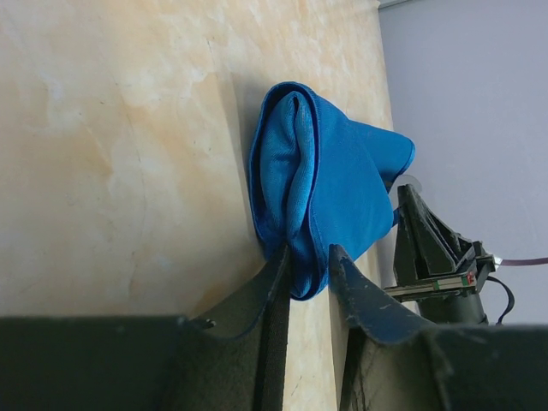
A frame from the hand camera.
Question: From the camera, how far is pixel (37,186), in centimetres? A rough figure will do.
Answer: 8 centimetres

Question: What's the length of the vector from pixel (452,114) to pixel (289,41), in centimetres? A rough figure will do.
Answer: 38 centimetres

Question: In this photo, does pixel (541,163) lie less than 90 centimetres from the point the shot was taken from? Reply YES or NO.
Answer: YES

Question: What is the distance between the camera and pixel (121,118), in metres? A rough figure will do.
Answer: 0.10 metres

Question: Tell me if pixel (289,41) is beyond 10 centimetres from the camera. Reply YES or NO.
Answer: YES

